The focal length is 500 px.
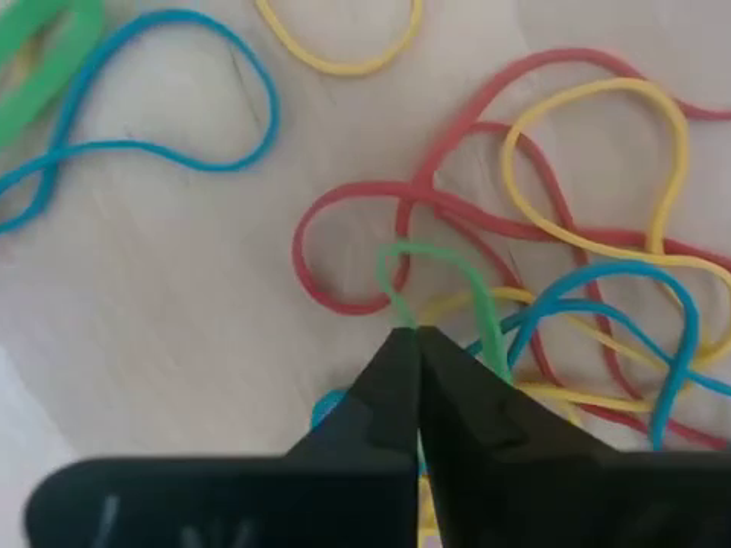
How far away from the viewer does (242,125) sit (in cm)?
10.6

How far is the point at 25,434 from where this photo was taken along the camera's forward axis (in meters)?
0.127

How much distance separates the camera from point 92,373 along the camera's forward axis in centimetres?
12.2

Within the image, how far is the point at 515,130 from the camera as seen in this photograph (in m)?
0.106

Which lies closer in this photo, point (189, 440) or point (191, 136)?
point (191, 136)

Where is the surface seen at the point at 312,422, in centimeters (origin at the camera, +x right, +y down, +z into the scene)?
(-1.3, 3.8, 12.6)

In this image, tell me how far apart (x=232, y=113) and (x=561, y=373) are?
0.328ft

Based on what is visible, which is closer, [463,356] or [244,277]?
[463,356]

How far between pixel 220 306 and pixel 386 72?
0.065 m

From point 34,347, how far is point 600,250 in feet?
0.452

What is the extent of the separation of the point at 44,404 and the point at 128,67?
8.6 centimetres

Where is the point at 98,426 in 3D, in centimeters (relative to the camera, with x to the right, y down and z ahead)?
(-6.9, 4.0, 12.7)

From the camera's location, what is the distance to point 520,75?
10.4cm

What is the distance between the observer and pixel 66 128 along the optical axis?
0.104 m

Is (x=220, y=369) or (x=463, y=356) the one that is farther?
(x=220, y=369)

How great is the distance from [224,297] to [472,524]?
7.5 cm

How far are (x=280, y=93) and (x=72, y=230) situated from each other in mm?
57

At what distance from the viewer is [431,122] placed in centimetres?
10.7

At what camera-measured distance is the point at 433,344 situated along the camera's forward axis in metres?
0.094

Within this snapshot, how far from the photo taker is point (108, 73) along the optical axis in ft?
0.335

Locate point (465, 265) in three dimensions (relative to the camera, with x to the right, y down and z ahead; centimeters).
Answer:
(2.3, -0.2, 11.6)
